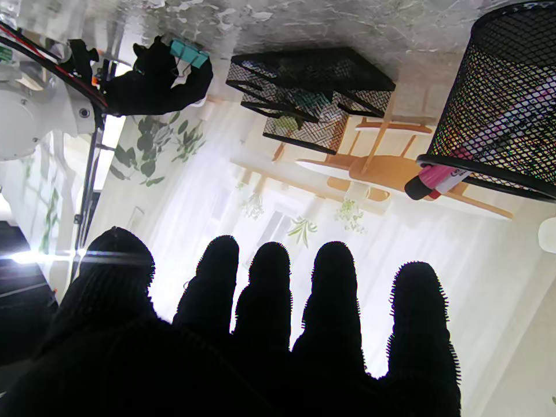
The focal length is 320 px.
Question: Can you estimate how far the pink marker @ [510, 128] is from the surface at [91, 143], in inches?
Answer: That's roughly 57.0 in.

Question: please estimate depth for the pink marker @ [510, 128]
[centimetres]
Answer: Maybe 19.5 cm.

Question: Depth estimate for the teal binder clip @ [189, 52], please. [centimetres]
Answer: Close to 46.4 cm.

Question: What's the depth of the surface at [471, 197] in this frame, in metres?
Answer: That's 0.473 m.

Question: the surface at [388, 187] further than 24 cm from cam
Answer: Yes.

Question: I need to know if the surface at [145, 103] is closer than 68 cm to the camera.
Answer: Yes.

